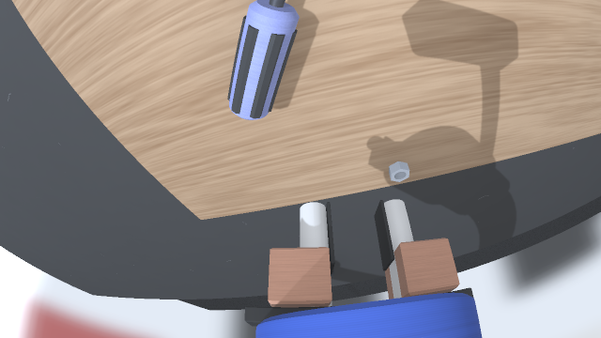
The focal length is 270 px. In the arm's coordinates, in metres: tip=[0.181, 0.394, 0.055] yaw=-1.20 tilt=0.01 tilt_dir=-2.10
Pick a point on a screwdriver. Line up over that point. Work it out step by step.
Screwdriver: at (261, 57)
Where the gripper would land: (335, 105)
Error right in the image ≈ -0.040 m
Error up in the image ≈ 0.049 m
Image right, in the arm's axes = (cos(yaw), sin(yaw)) = (cos(-1.20), sin(-1.20)) = (0.362, -0.932)
Image up, in the arm's axes = (-sin(yaw), cos(yaw)) = (0.932, 0.362)
Move = error right × image right + error up × image up = -0.040 × (0.362, -0.932) + 0.049 × (0.932, 0.362) = (0.031, 0.055) m
Target = tip + move = (0.181, 0.394) + (0.031, 0.055) = (0.212, 0.449) m
Distance to move = √(0.031² + 0.055²) = 0.063 m
Lined up to begin with (within 0.02 m)? 0.063 ≥ 0.02, so no
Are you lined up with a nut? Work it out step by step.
Nut: at (397, 168)
Where the gripper would land: (335, 105)
Error right in the image ≈ 0.055 m
Error up in the image ≈ -0.058 m
Image right, in the arm's axes = (cos(yaw), sin(yaw)) = (cos(-1.20), sin(-1.20)) = (0.362, -0.932)
Image up, in the arm's axes = (-sin(yaw), cos(yaw)) = (0.932, 0.362)
Move = error right × image right + error up × image up = 0.055 × (0.362, -0.932) + (-0.058) × (0.932, 0.362) = (-0.034, -0.072) m
Target = tip + move = (0.181, 0.394) + (-0.034, -0.072) = (0.147, 0.322) m
Distance to move = √((-0.034)² + (-0.072)²) = 0.080 m
Lined up (within 0.02 m)? 0.080 ≥ 0.02, so no
